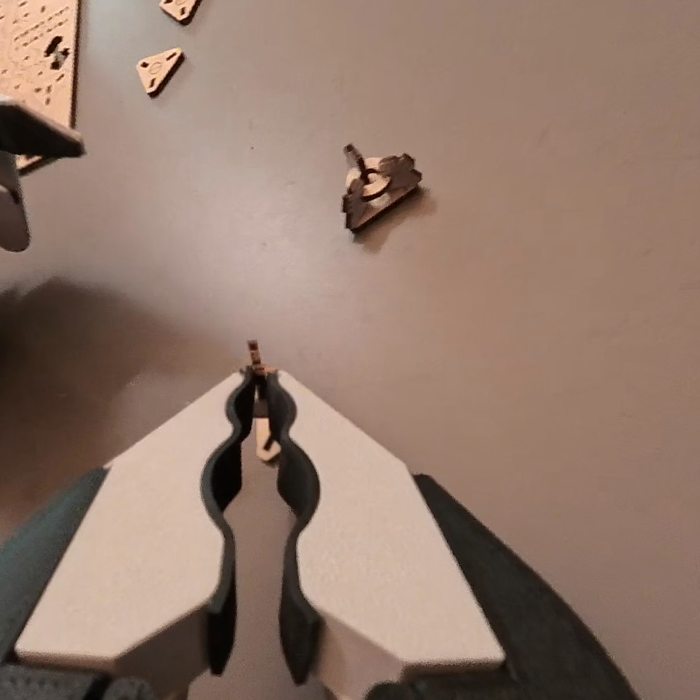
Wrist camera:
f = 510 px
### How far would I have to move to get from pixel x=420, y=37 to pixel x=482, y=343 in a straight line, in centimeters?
That's roughly 14.4 cm.

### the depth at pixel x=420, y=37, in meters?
Close to 0.244 m.

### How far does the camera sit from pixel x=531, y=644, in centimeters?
Around 6.6 cm.

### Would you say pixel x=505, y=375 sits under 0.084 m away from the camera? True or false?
false

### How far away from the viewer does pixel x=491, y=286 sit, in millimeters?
The depth is 188 mm.

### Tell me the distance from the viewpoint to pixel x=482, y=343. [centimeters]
Its depth is about 18.0 cm.

